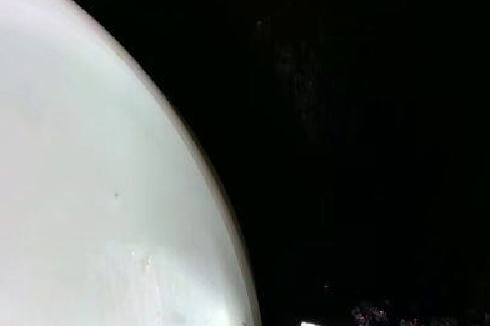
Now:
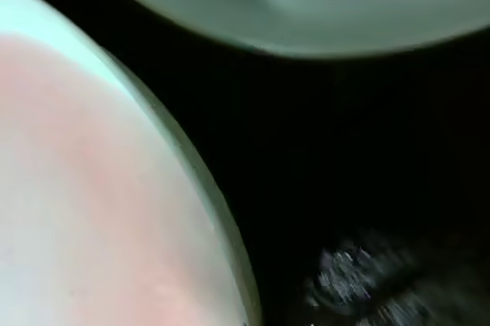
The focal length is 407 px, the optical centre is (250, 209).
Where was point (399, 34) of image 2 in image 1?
out of view
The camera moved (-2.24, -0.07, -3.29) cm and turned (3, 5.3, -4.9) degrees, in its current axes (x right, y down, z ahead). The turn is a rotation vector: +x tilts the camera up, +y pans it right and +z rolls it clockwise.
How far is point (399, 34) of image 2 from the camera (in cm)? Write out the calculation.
Match in image 1: out of view, so can't triangulate
Depth ≈ 11.4 cm
